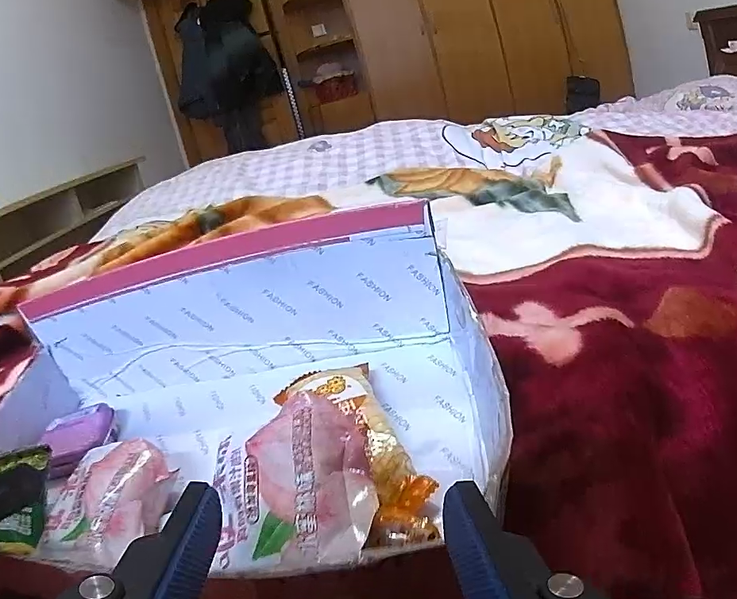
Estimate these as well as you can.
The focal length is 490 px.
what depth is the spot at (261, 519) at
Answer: 0.5 ft
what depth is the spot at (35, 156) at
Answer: 6.0 ft
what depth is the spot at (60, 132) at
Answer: 6.7 ft
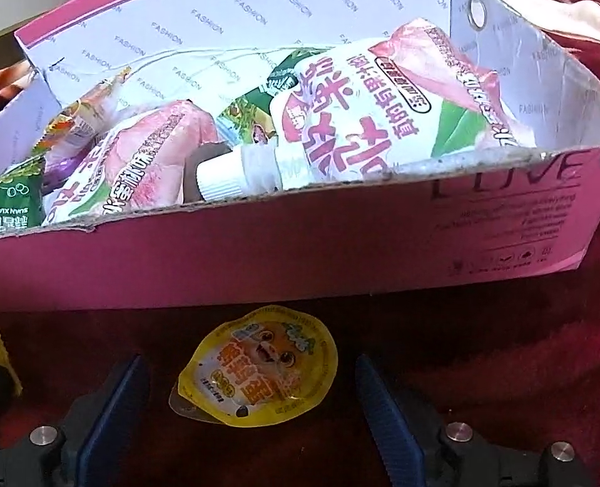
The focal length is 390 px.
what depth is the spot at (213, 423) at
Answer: 0.3 ft
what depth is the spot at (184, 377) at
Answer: 0.3 ft
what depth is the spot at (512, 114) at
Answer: 0.5 ft
